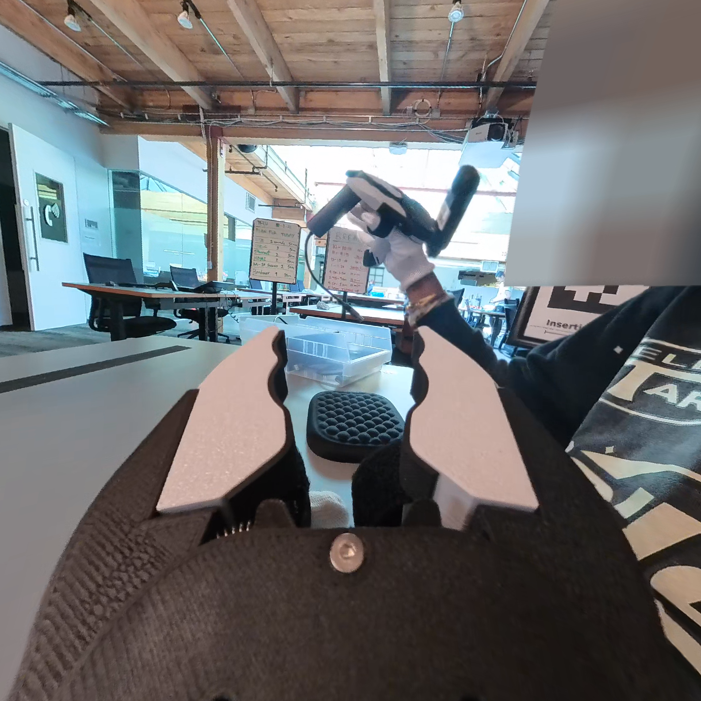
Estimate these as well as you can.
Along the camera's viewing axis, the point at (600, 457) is 23.0 centimeters out.
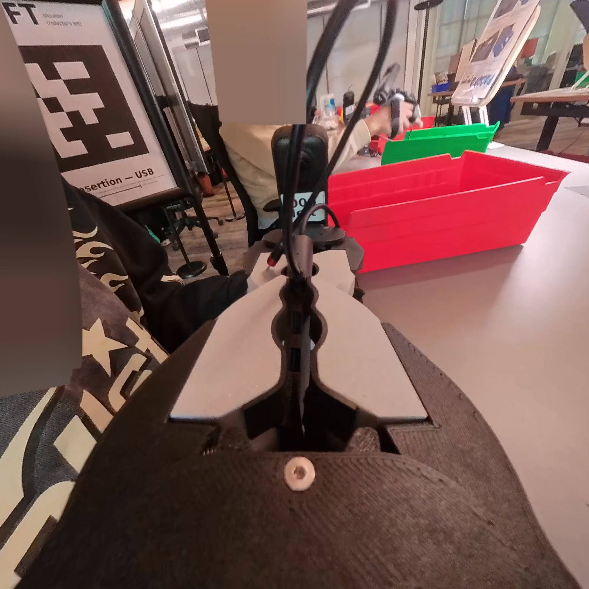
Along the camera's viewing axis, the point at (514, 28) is 78.1 centimeters out.
